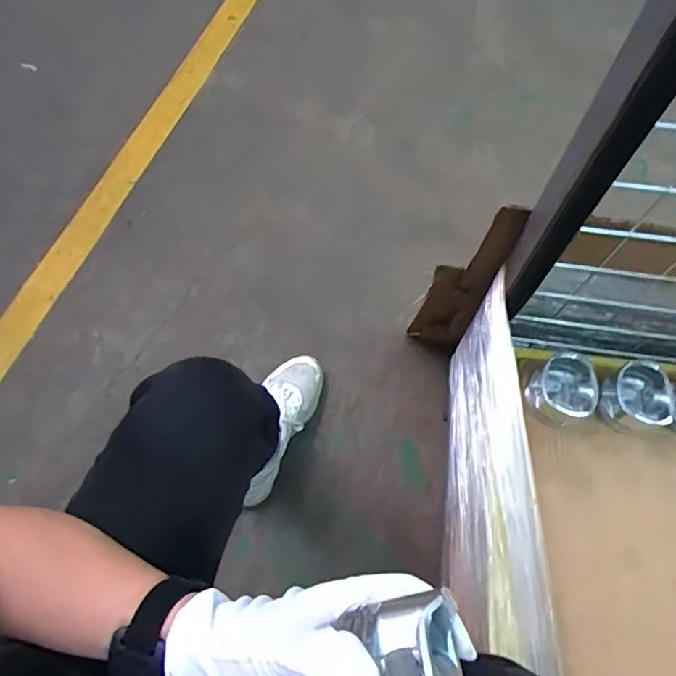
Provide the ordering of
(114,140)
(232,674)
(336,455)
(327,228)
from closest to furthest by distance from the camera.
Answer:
1. (232,674)
2. (336,455)
3. (327,228)
4. (114,140)

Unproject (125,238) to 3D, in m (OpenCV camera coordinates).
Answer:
(-0.433, -0.201, 1.016)

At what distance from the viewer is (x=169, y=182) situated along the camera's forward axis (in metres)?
1.086

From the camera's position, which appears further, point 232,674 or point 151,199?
point 151,199

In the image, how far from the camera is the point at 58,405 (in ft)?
2.781

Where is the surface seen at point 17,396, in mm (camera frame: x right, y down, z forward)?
(-557, 101, 868)

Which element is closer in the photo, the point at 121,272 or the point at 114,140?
the point at 121,272

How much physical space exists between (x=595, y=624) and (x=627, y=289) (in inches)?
13.68

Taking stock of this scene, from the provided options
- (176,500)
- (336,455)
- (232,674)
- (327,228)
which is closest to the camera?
(232,674)

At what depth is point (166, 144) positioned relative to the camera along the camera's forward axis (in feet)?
3.667

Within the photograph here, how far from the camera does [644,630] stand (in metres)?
0.513

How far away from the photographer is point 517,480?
0.498m

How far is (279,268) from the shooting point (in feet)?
3.418

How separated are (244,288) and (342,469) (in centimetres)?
40.2

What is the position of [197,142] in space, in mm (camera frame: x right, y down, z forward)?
(-324, -451, 1155)

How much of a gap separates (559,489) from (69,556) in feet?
1.610

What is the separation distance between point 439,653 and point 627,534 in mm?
404

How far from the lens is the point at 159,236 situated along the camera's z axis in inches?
39.68

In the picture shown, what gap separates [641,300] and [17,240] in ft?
4.346

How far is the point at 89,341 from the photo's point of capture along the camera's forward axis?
897mm

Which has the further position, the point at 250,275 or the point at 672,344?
the point at 250,275

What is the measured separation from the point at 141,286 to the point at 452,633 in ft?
2.774

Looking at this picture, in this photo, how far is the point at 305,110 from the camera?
1.097 metres
